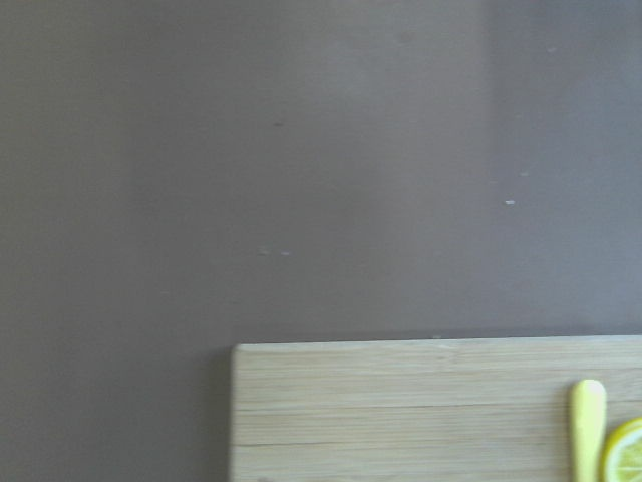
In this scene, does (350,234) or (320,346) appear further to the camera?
(350,234)

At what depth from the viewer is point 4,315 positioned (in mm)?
325

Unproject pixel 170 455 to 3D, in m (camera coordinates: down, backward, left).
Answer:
(0.151, -0.325, 0.107)

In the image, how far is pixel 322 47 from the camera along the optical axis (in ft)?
1.128

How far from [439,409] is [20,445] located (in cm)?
29.1

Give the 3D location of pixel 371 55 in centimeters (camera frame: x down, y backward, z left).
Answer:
(-13.6, -34.4, -3.7)

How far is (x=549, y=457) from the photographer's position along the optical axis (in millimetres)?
315

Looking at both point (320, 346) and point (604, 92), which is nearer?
point (320, 346)

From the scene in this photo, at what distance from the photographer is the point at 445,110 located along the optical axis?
13.53 inches

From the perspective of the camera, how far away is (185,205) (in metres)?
0.334

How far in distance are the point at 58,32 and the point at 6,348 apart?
23.0 centimetres

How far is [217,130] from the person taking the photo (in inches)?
13.29

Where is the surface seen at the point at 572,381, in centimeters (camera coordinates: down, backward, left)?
(9.8, -31.9, -17.2)

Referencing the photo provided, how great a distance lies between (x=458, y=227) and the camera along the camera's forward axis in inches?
13.36

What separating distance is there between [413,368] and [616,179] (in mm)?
208

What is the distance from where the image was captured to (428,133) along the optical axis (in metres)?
0.342

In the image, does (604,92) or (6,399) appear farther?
(604,92)

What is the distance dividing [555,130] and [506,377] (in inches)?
7.26

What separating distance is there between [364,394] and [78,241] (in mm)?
227

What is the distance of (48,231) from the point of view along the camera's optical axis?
32.9 cm

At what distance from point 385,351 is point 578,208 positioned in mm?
179
